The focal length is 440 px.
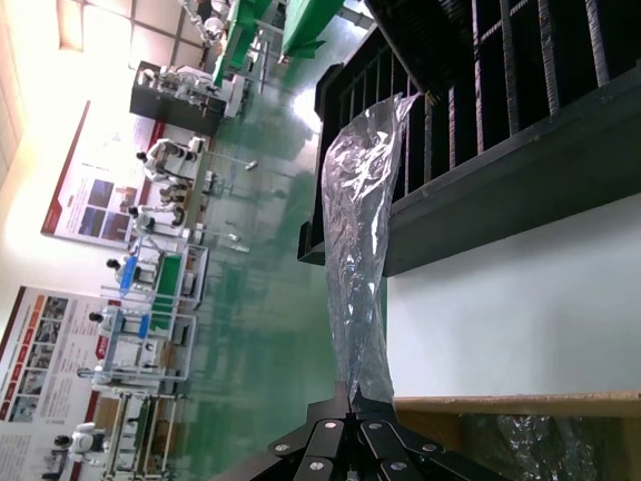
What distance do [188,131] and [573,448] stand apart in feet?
28.915

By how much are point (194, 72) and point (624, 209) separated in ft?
22.992

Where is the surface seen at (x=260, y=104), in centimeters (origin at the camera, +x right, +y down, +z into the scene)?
(-79.1, -181.8, 581.9)

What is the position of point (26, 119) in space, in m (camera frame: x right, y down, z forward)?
(-4.881, -2.004, 7.265)

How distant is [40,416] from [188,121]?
17.267 ft

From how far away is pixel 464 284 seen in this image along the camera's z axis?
556 mm

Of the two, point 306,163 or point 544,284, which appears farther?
point 306,163

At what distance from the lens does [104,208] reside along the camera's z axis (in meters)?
7.595

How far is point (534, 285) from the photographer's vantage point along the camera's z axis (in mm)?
460

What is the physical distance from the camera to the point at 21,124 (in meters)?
7.118

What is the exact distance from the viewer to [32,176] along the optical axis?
7.301 m

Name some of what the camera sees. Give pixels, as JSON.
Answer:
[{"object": "bag", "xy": [360, 249]}]

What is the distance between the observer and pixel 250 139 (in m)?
5.927

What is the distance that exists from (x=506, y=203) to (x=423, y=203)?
82 millimetres

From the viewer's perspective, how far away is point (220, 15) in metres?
5.791

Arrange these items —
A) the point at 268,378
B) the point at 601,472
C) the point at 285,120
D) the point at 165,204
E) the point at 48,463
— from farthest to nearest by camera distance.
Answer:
the point at 48,463 → the point at 165,204 → the point at 285,120 → the point at 268,378 → the point at 601,472

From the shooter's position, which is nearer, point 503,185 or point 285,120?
point 503,185

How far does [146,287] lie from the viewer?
6.585 meters
